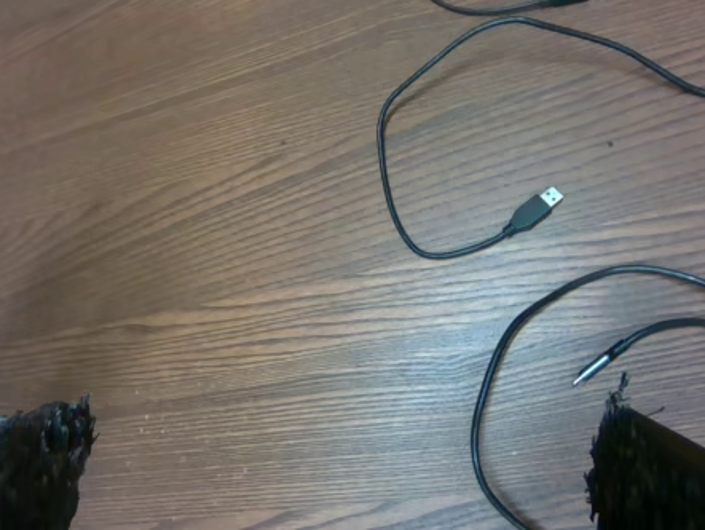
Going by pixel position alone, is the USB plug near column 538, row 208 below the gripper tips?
No
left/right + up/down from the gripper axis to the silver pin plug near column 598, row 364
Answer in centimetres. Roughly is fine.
Right 16cm and down 14cm
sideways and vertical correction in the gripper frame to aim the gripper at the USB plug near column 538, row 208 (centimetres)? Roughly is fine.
Right 14cm and down 6cm
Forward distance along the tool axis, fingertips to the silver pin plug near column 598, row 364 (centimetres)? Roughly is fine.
20cm
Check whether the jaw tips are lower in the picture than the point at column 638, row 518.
No
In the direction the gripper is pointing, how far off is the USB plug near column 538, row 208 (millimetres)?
276mm
